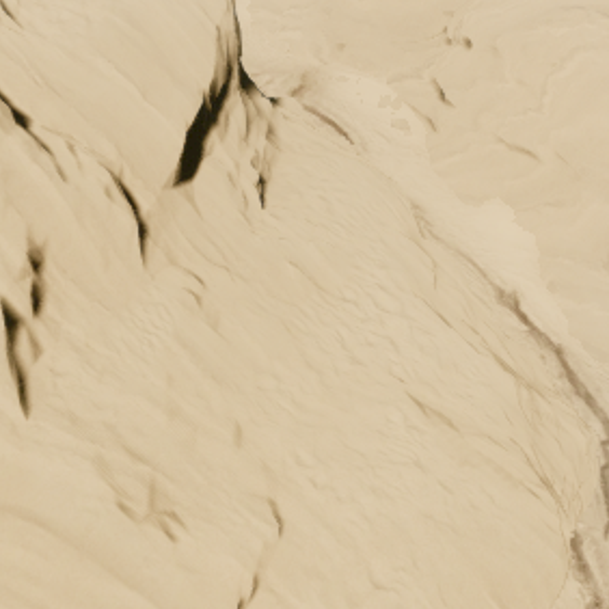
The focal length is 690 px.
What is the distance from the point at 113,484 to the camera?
11.7 m

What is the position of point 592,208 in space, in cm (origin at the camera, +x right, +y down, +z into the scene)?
(1164, -416, 2996)

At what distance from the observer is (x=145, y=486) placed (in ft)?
39.5

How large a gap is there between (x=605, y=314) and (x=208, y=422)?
20.9 m

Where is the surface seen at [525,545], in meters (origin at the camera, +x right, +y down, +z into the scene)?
(4.40, 4.81, 15.63)

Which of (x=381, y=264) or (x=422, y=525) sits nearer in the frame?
(x=422, y=525)

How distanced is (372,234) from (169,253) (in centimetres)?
676

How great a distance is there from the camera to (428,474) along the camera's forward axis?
1543 cm

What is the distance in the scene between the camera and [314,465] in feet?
47.6

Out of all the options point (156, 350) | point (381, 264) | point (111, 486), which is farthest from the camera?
point (381, 264)

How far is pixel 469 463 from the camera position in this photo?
53.5 feet

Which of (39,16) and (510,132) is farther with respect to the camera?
(510,132)

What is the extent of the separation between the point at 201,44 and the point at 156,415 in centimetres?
1016

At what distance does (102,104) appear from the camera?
1533cm

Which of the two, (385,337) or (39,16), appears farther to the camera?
(385,337)

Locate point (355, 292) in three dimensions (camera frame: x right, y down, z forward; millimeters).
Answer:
(1250, -415, 18936)

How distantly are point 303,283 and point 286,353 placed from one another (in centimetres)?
244

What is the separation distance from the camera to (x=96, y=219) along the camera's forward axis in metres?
14.2

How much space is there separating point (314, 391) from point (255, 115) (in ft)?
30.4

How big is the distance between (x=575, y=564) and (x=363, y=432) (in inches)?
496

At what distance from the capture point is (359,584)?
13.5m

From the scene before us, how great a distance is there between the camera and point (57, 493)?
11.2 m

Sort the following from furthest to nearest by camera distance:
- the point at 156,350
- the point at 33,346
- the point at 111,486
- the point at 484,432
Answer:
the point at 484,432
the point at 156,350
the point at 33,346
the point at 111,486
